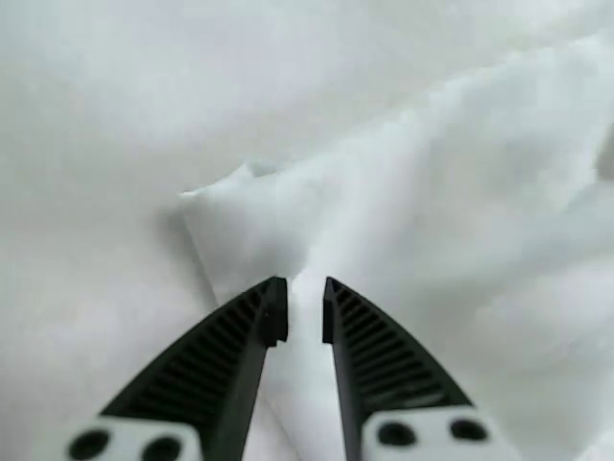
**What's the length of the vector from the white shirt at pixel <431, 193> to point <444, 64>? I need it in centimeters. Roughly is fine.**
5

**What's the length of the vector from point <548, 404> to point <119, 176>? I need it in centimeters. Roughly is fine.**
20

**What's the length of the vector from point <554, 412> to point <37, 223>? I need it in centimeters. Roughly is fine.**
22

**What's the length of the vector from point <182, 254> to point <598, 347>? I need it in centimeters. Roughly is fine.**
17

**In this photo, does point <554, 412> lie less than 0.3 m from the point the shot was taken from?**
yep

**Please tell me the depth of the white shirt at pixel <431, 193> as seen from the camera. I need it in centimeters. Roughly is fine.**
17

